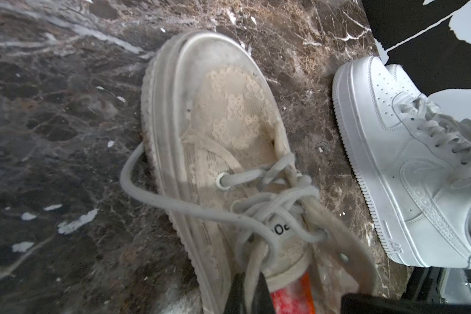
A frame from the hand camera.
gripper lateral delta to the shoe located at (428, 162): right by 21.0 cm
the shoe located at (428, 162) distance from viewpoint: 22.5 cm
